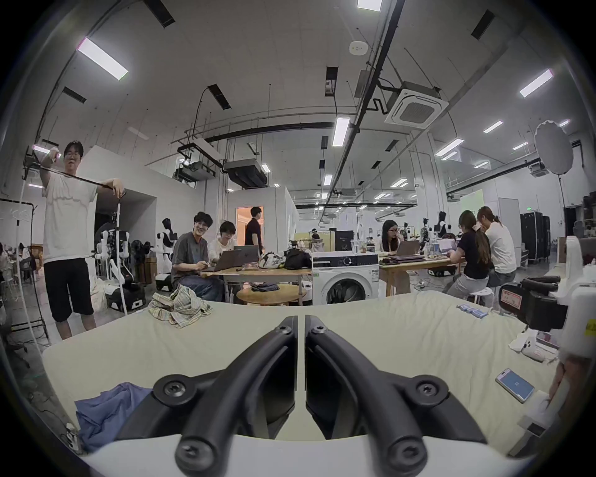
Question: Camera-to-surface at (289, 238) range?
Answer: 687 centimetres

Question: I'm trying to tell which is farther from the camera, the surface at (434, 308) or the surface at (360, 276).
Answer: The surface at (360, 276)

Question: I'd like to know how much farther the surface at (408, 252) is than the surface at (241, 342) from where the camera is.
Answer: 114 centimetres

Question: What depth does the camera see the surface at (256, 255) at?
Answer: 188 centimetres

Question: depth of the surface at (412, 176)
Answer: 635 centimetres

